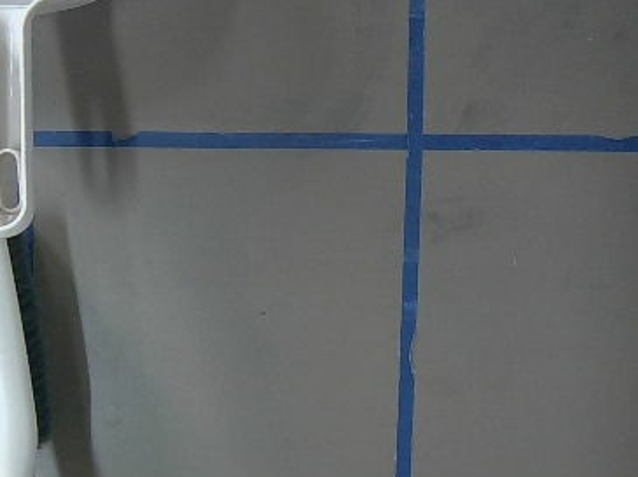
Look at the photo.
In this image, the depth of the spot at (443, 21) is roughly 50.6 centimeters.
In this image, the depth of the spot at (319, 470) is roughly 52.1 centimeters.
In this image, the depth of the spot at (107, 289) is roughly 50.6 centimeters.
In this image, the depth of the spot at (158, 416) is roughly 51.3 centimeters.
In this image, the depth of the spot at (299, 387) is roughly 51.7 centimeters.
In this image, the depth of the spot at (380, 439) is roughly 52.1 centimeters.
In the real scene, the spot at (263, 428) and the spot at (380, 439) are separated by 7.6 centimeters, point to point.
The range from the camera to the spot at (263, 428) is 51.7 centimeters.
